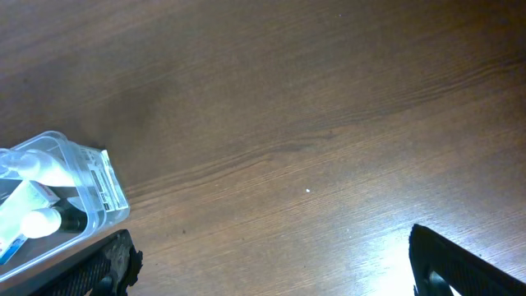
how far ahead along the gripper direction is the container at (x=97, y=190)
Answer in inches. Answer in JSON.
Answer:
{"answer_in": 8.2}
Right or left: which way to slide the gripper toward the container? Answer in JSON.
Answer:
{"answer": "left"}
Where is the white cap left-right relative to the gripper fingers, and how far (inches)? Answer in JSON. Count left as positive.
Answer:
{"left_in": 9.3}
